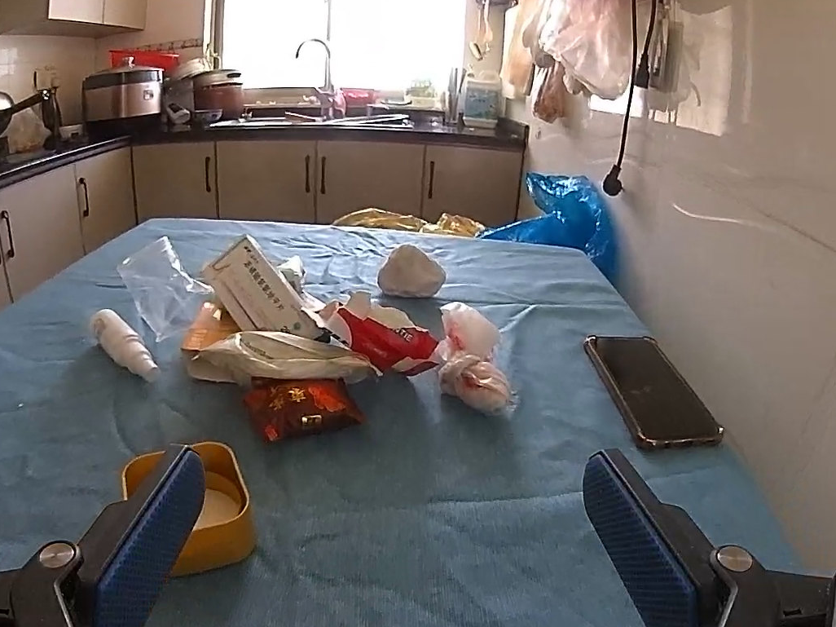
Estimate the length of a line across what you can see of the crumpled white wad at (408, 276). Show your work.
Actual size ≈ 6.4 cm
Edges: (385, 260), (434, 295)
Apparent size = sqrt((434 - 385)^2 + (295 - 260)^2) = 60 px
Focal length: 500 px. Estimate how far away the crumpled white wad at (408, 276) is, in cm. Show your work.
Depth = focal length * actual size / apparent size = 500 * 6.4 / 60 = 53.3 cm
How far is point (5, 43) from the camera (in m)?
1.315
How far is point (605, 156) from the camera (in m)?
0.942
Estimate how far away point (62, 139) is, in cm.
151.8
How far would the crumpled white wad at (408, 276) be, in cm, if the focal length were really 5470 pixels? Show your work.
Depth = focal length * actual size / apparent size = 5470 * 6.4 / 60 = 583.5 cm
